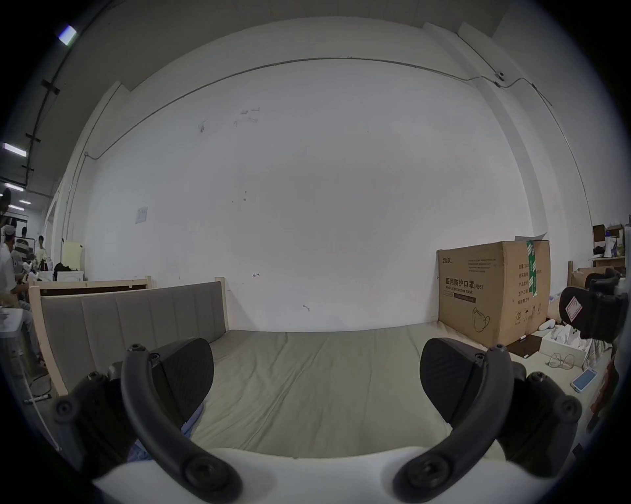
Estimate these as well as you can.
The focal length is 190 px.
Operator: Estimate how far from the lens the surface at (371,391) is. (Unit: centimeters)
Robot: 48.5 cm
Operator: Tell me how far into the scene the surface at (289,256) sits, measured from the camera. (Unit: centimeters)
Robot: 120.3 cm
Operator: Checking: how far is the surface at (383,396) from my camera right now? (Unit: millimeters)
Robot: 451 mm
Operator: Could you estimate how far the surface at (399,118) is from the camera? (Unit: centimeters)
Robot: 120.9 cm
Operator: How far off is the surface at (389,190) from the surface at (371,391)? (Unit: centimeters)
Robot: 117.9 cm
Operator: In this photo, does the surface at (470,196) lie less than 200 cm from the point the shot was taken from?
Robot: yes
